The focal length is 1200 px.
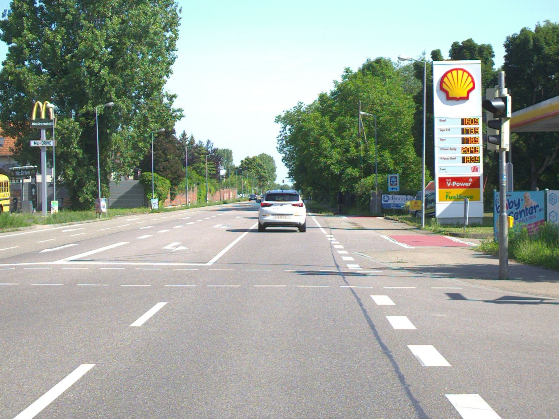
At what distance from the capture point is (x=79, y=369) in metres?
10.3

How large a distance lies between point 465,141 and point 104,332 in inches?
1557

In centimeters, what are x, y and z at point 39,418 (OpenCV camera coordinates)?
(-162, 140, 807)

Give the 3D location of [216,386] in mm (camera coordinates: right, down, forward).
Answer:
(-496, 1377, 9363)

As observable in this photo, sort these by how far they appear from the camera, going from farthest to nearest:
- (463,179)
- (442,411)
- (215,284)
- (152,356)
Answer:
(463,179) > (215,284) > (152,356) > (442,411)

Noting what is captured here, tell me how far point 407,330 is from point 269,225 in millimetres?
31907

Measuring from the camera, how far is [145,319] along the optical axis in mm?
14223

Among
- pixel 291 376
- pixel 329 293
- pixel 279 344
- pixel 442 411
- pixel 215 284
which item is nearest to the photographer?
pixel 442 411

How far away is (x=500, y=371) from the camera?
1026cm

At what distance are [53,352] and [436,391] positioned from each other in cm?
398

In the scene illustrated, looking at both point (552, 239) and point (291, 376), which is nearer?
point (291, 376)

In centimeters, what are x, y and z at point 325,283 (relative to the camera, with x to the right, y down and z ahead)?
(76, 122, 1982)

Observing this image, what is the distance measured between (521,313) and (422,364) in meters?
5.01

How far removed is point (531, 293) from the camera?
18.4 meters

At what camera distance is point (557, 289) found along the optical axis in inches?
757

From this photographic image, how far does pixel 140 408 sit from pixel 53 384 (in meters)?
1.32

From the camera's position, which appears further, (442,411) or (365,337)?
(365,337)

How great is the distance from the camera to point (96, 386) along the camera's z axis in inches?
368

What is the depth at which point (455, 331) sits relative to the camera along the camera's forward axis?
13.3m

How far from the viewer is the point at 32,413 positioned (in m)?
8.28

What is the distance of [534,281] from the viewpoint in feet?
68.7

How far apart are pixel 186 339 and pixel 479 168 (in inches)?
1570

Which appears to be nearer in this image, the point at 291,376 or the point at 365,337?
the point at 291,376
